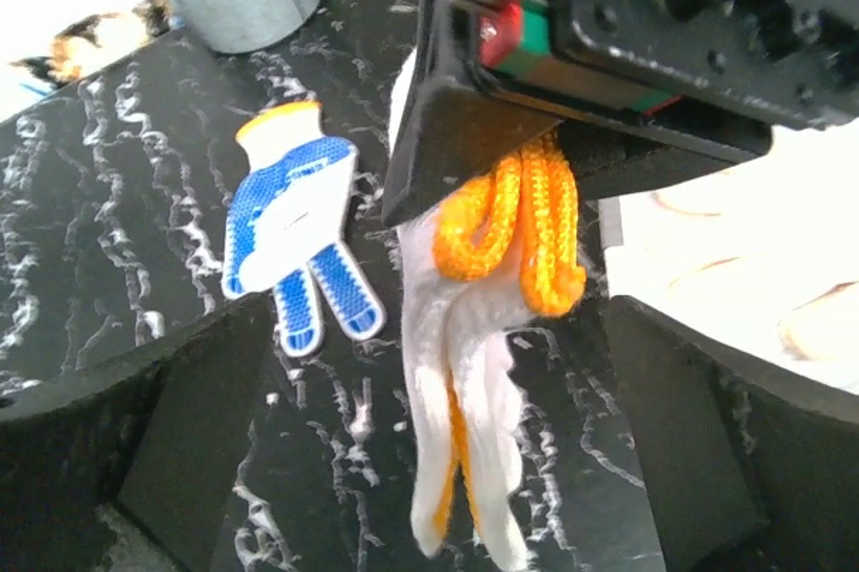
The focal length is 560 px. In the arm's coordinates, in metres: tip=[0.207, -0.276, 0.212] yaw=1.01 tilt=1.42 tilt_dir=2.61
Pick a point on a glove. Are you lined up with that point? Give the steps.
Glove: at (287, 212)
Spot straight below the gripper: (500, 451)
Gap right in the image ≈ -0.148 m
Gap up in the image ≈ 0.168 m
Image right, in the arm's axes = (cos(yaw), sin(yaw)) = (cos(1.01), sin(1.01)) = (0.532, 0.847)
Image up, in the arm's axes = (-sin(yaw), cos(yaw)) = (-0.847, 0.532)
Move = gap right × image right + gap up × image up = -0.148 × (0.532, 0.847) + 0.168 × (-0.847, 0.532) = (-0.221, -0.036) m
Target = tip + move = (0.207, -0.276) + (-0.221, -0.036) = (-0.014, -0.312) m
Distance to move = √((-0.221)² + (-0.036)²) = 0.224 m
Lined up (within 0.02 m)? 0.224 ≥ 0.02, so no
